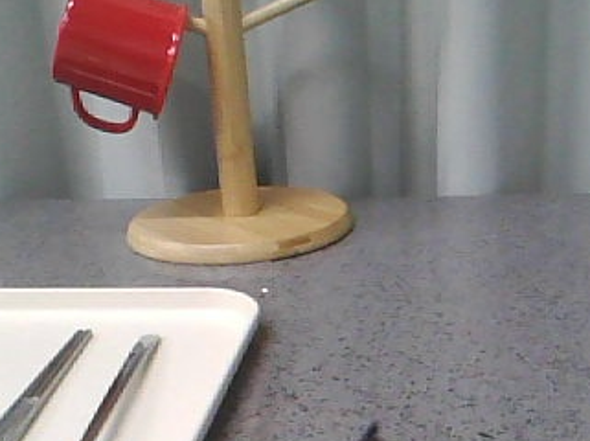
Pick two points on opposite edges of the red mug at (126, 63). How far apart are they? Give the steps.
Actual span ≈ 6.7 cm
Opposite edges: (57, 43), (172, 77)
Span in pixels = sqrt((172 - 57)^2 + (77 - 43)^2) = 120 px
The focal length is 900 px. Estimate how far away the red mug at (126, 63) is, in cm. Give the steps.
Depth = focal length * actual span / span in pixels = 900 * 6.7 / 120 = 50.2 cm
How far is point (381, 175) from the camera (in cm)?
69.5
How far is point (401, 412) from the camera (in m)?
0.37
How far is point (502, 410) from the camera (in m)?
0.36
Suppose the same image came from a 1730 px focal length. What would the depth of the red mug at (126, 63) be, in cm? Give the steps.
Depth = focal length * actual span / span in pixels = 1730 * 6.7 / 120 = 96.6 cm
